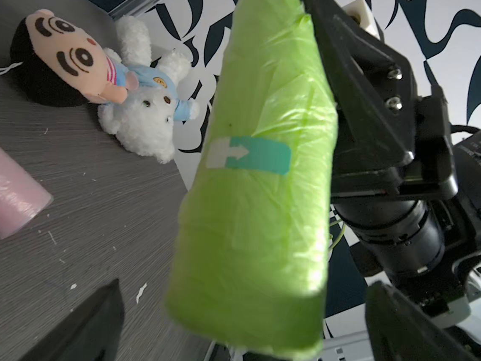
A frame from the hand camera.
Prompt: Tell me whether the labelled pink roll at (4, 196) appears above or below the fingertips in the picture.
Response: Above

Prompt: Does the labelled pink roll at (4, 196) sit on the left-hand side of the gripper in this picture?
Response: Yes

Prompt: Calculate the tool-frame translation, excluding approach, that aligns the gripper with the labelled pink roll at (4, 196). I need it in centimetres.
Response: Left: 20.9 cm; down: 6.6 cm

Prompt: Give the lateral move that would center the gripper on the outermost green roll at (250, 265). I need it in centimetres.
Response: Right: 0.3 cm

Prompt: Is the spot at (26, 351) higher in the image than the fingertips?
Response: No

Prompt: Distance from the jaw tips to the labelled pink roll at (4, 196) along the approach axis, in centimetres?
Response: 14.2 cm

